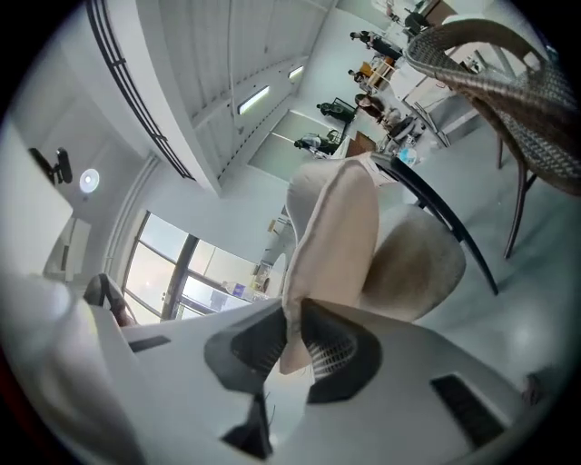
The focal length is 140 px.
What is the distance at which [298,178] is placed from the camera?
542 millimetres

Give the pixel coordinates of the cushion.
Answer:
(336, 235)

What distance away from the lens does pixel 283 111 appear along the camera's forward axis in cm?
427.3

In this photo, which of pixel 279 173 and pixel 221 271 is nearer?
pixel 221 271

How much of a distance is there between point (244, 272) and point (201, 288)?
119.2 centimetres

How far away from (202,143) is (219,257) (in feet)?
8.389

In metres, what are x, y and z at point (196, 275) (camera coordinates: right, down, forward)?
(-2.459, 1.127, 2.945)

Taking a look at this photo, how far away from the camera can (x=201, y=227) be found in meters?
2.981

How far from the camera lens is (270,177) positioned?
3665 millimetres

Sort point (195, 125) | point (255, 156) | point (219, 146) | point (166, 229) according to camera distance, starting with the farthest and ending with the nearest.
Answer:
point (255, 156) → point (166, 229) → point (219, 146) → point (195, 125)

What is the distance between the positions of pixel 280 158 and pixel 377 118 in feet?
10.251

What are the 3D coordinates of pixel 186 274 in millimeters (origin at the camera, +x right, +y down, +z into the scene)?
(-2724, 1109, 2869)

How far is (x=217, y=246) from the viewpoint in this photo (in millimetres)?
3026

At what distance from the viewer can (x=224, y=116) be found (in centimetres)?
210.4

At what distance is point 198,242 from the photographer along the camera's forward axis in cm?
306.7

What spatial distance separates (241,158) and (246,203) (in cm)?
143.4

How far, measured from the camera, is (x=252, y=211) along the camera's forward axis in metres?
3.355

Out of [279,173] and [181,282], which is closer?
[181,282]

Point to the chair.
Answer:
[413, 263]
